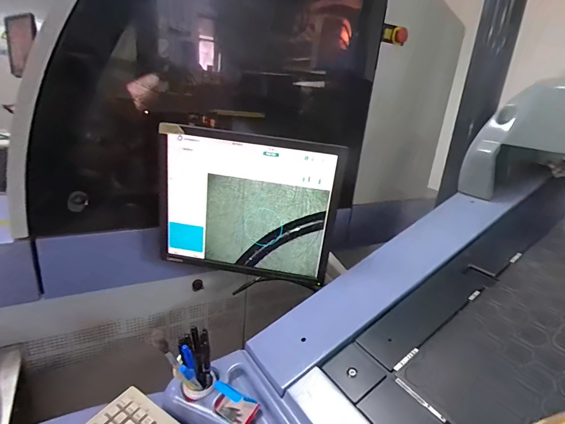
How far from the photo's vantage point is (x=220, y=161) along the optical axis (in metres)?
0.730

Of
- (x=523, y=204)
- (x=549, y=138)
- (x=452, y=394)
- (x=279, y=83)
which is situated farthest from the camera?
(x=279, y=83)

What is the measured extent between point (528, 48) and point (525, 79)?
8.1 cm

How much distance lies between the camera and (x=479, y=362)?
0.497 m

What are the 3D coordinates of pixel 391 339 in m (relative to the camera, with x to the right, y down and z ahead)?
(0.178, 0.208, 0.563)

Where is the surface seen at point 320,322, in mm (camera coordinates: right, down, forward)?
(76, 217, 681)

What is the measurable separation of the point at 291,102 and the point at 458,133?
0.644 metres

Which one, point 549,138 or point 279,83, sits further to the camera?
point 279,83

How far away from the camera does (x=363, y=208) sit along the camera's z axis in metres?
1.155

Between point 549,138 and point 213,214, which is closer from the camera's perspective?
point 213,214

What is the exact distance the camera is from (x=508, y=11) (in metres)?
0.968

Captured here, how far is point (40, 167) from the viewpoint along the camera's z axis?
72.4cm

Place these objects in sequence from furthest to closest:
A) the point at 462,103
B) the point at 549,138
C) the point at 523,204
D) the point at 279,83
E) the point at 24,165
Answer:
1. the point at 279,83
2. the point at 462,103
3. the point at 549,138
4. the point at 523,204
5. the point at 24,165

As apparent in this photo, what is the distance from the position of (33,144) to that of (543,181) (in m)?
1.097

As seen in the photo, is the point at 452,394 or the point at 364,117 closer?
the point at 452,394

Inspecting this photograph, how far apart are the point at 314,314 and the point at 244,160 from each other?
34.5 cm

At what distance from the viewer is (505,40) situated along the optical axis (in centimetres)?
99.1

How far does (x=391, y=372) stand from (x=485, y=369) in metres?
0.127

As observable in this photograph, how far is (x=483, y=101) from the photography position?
1050 mm

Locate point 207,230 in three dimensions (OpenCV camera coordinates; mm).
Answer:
(-163, 40, 751)

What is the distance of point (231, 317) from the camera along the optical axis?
1.109m

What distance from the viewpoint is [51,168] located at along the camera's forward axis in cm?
75.5
